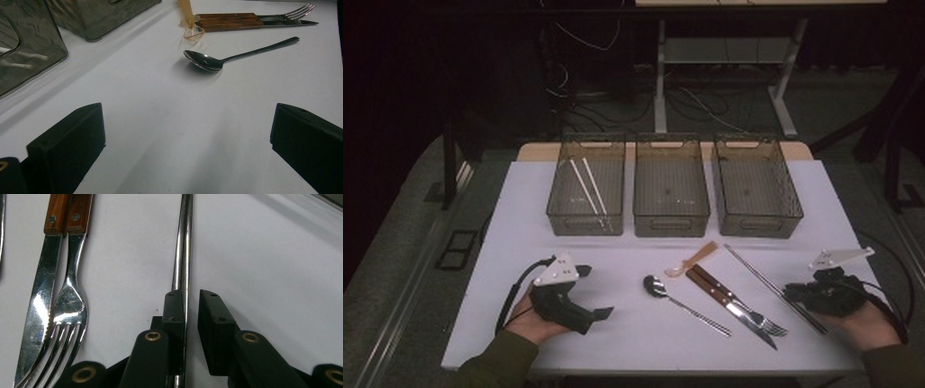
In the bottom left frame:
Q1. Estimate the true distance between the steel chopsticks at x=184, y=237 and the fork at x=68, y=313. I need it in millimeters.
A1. Approx. 90 millimeters

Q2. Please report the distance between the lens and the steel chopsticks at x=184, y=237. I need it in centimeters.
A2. Approx. 14 centimeters

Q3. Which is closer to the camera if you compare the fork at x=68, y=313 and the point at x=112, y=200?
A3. The fork at x=68, y=313

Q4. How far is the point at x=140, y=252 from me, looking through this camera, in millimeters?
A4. Approx. 135 millimeters

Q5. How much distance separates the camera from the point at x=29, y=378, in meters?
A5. Approx. 0.11 meters

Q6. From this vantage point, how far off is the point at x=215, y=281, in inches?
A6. Approx. 5 inches

